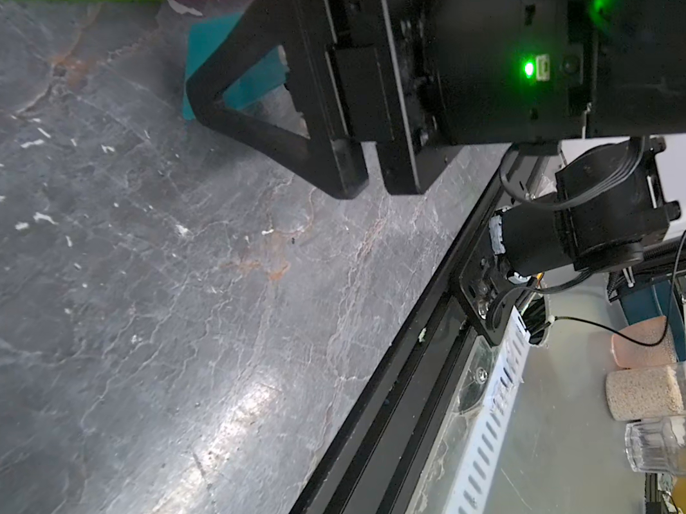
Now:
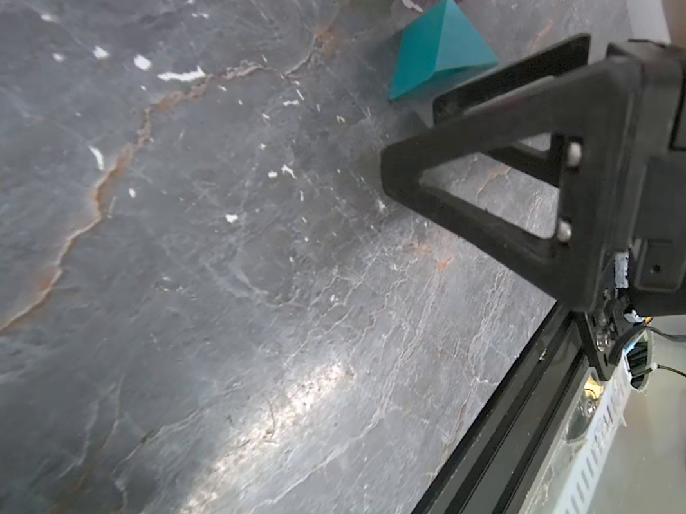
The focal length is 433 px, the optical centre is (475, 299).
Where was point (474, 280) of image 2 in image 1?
[321, 282]
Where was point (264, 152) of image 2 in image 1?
[5, 204]
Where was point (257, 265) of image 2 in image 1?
[20, 326]
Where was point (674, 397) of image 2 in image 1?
[580, 342]
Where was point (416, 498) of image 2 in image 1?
[284, 511]
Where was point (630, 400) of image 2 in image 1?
[529, 357]
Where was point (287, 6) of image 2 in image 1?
[4, 36]
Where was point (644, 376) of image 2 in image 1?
[544, 330]
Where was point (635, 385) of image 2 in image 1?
[535, 341]
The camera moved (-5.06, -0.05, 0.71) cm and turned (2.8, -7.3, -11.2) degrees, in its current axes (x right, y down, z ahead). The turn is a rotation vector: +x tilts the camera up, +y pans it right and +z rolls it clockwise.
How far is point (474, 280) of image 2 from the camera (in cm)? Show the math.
In image 1: (321, 282)
Lens distortion: small
With the camera's turn undone = (321, 282) rotated by (-2.8, 7.3, 11.2) degrees = (385, 280)
Parallax in x = 385 - 474 = -89 px
Pixels from centre = 385 - 475 = -90 px
Depth = (focal length * move right - pixels from centre * move ahead) / parallax = (433 * (-5.06) - (-90) * 0.71) / (-89) = (-2190.98 - (-63.9)) / (-89) = -2127.08 / (-89) = 23.9 cm
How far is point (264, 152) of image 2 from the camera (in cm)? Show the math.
In image 1: (5, 204)
Lens distortion: small, but non-square pixels can throw off triangulation
Depth ~ 15.0 cm
